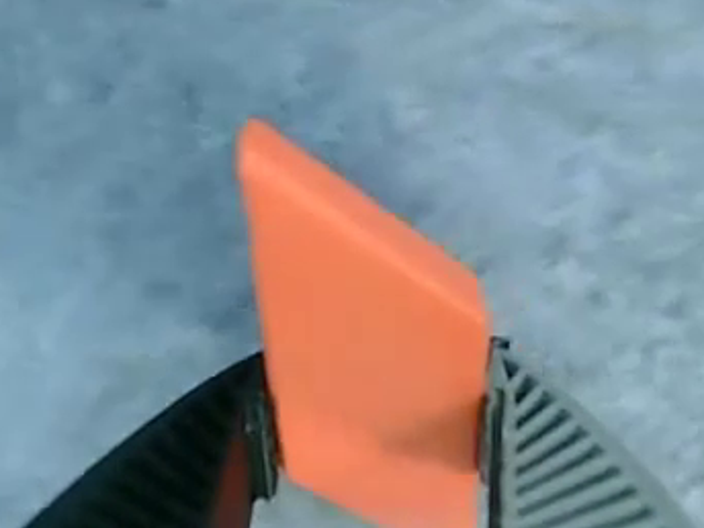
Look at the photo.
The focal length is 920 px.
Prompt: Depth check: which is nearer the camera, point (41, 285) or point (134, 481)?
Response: point (134, 481)

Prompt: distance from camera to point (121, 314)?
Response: 5 inches

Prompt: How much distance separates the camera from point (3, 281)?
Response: 5 inches

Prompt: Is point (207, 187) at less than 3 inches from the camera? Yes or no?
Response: no

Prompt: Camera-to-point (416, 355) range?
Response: 5 inches

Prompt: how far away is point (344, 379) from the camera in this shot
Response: 5 inches

